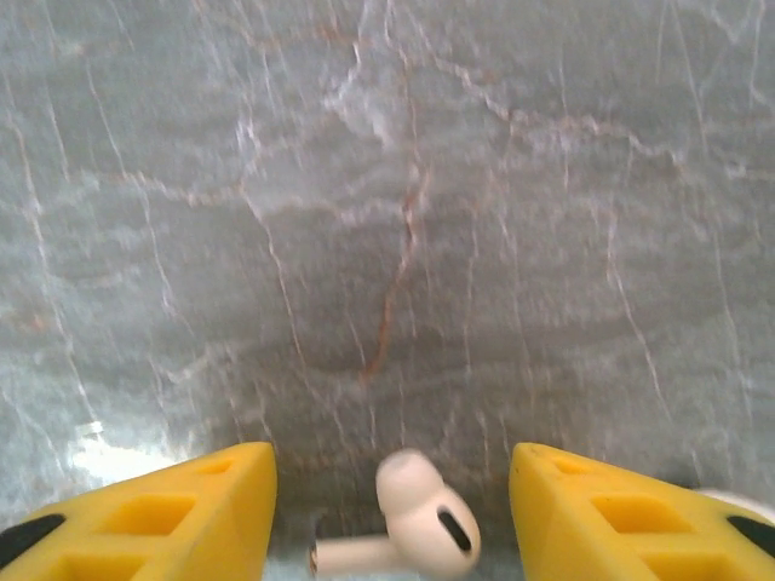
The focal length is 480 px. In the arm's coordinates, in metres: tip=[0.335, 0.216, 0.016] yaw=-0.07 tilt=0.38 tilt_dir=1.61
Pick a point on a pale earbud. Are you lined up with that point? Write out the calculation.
Pale earbud: pixel (418, 527)
Where the gripper would land: (394, 464)
Error right in the image ≈ 0.004 m
Error up in the image ≈ -0.007 m
Image right, in the arm's axes = (cos(yaw), sin(yaw)) = (cos(-0.07), sin(-0.07)) = (0.998, -0.070)
Image up, in the arm's axes = (-sin(yaw), cos(yaw)) = (0.070, 0.998)
Move = error right × image right + error up × image up = 0.004 × (0.998, -0.070) + (-0.007) × (0.070, 0.998) = (0.004, -0.007) m
New position = tip + move = (0.335, 0.216) + (0.004, -0.007) = (0.339, 0.209) m
Distance to move = √(0.004² + (-0.007)²) = 0.008 m
Lined up (within 0.02 m)? 0.008 < 0.02, so yes
